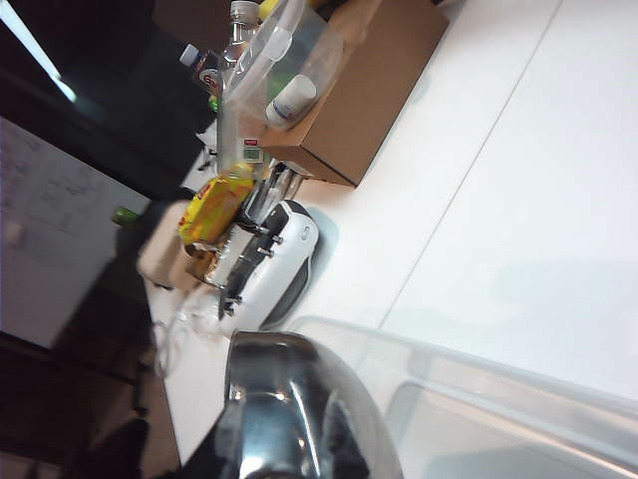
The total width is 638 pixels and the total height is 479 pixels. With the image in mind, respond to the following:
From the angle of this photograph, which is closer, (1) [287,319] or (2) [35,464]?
(1) [287,319]

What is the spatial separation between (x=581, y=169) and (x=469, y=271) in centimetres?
10.3

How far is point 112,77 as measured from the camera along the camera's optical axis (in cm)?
284.3

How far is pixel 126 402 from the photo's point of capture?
9.999ft

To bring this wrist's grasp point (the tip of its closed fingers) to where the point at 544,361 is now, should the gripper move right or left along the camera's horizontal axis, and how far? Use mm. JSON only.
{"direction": "right", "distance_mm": 137}

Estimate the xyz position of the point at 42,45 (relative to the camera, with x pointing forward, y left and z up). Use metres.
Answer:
(2.672, 1.663, 1.134)

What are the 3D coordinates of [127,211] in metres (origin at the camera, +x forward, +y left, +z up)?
(1.448, 0.629, 0.086)

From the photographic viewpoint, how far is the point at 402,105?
1.833ft

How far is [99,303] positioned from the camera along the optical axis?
293.1 centimetres

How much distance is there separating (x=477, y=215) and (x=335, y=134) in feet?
0.728

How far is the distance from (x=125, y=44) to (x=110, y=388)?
225.5cm

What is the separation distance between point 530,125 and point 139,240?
104.9 centimetres

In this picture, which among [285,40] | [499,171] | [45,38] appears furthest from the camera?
[45,38]

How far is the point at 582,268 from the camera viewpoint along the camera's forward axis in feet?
0.899

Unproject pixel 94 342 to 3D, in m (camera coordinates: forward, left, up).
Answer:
(2.983, 1.509, -0.685)

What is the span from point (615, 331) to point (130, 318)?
318.3cm

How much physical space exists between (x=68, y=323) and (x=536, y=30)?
3156 millimetres

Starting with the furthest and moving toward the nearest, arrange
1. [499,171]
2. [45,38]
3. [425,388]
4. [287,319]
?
[45,38], [287,319], [499,171], [425,388]

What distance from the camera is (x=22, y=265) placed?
2.710m

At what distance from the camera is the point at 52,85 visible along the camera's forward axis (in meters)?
2.704

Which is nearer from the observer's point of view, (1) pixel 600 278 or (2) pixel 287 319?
(1) pixel 600 278

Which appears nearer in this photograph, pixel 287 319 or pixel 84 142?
pixel 287 319

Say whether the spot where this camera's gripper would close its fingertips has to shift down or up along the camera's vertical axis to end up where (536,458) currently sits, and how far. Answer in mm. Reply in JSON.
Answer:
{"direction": "down", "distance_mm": 81}

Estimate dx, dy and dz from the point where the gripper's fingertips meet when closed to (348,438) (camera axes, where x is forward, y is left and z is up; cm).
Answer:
(-1.0, -1.3, 0.0)

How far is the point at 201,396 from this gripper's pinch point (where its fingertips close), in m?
0.577

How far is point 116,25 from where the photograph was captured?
282.5 cm

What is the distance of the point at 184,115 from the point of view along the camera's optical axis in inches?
120.75
